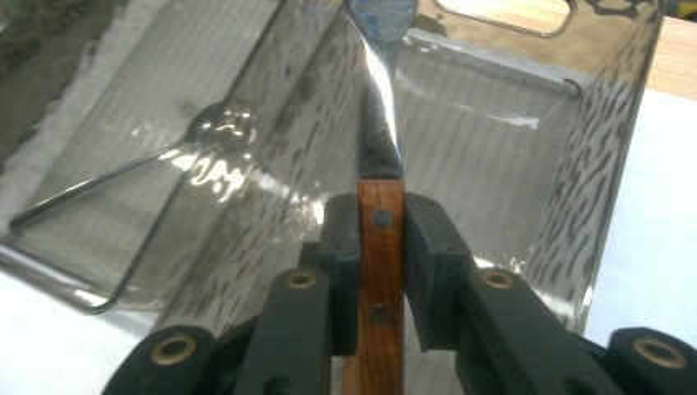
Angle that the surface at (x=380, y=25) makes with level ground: 26 degrees
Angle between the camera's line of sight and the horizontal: 71 degrees
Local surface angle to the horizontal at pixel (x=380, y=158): 7 degrees
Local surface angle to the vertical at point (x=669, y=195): 90 degrees
